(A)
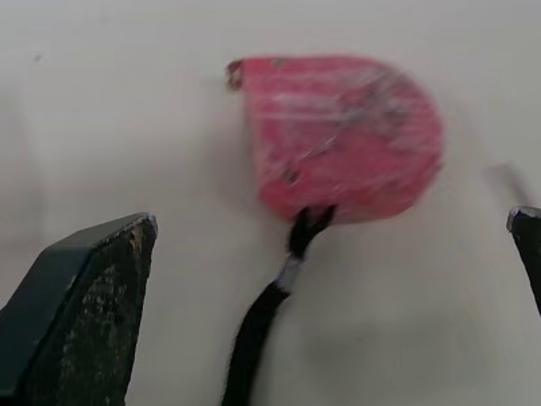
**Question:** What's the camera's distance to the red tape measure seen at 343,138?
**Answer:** 5.7 inches

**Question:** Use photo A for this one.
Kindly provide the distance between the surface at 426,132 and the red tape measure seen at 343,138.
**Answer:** 1.0 inches

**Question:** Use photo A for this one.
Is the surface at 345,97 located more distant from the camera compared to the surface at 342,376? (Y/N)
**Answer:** Y

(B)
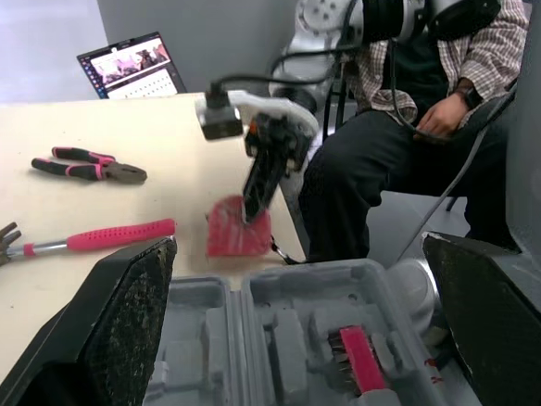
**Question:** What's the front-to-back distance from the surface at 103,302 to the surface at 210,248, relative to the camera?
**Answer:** 10.3 inches

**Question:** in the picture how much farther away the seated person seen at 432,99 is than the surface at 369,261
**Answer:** 26.0 inches

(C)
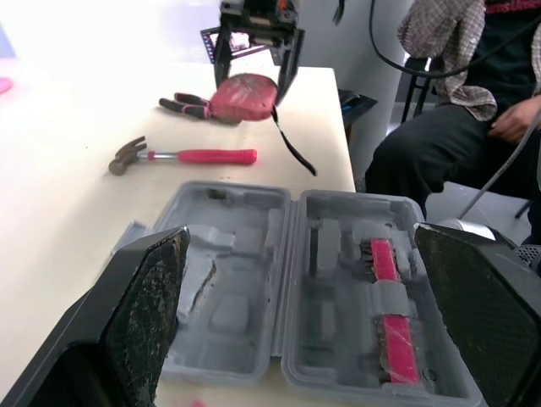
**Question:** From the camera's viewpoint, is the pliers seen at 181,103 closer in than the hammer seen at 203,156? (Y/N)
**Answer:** N

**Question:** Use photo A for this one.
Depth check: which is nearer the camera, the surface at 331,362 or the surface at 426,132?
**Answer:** The surface at 331,362

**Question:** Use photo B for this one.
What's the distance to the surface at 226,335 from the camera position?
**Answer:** 9.7 inches

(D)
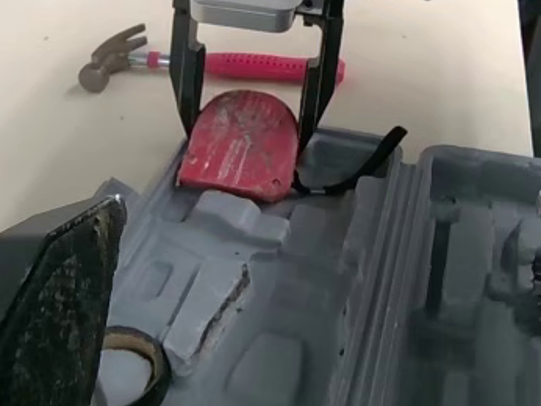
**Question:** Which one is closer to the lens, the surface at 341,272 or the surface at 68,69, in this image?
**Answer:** The surface at 341,272

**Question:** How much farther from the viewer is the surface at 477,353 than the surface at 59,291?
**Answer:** 6.7 inches

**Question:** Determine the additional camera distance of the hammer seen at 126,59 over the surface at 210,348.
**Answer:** 6.8 inches

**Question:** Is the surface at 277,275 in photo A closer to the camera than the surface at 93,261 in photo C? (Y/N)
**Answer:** Y

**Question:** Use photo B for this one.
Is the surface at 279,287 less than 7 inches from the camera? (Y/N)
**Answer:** N

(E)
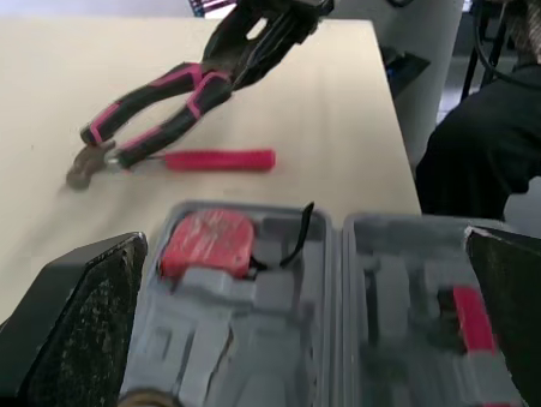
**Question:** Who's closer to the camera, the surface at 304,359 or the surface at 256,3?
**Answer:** The surface at 304,359

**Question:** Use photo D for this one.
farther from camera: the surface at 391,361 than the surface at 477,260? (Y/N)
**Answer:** N

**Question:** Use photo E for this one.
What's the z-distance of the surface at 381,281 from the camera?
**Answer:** 11.6 inches

